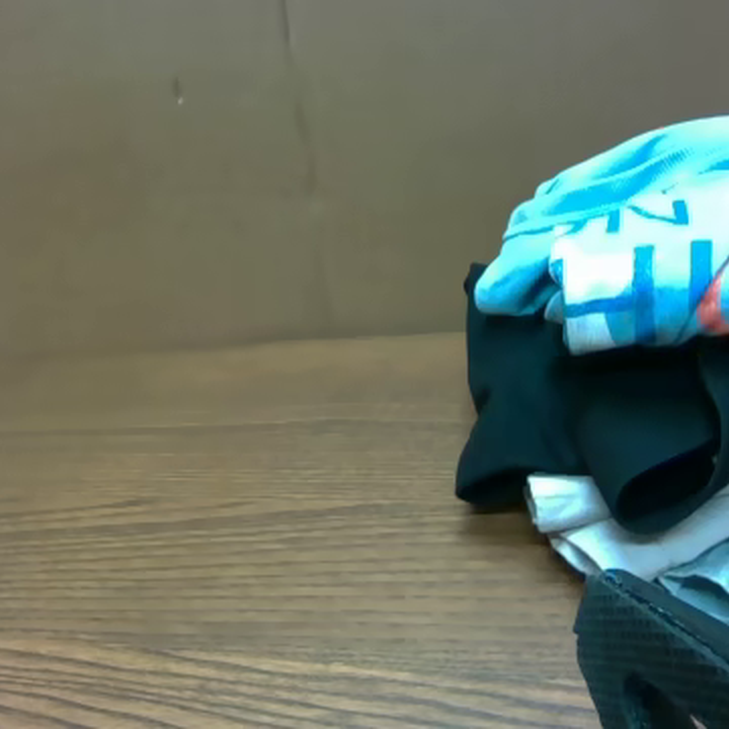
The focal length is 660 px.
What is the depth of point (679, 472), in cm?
27.5
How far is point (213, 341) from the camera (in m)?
0.676
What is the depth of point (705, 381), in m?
0.264
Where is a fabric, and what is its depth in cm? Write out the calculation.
Location: (665, 418)
Edges: (662, 529), (698, 338)
Span in the image = √((698 − 662)² + (529 − 338)²) = 194 px
Real span ≈ 8.4 cm
Depth = focal length × real span ÷ span in the image = 660 × 8.4 ÷ 194 = 28.6 cm
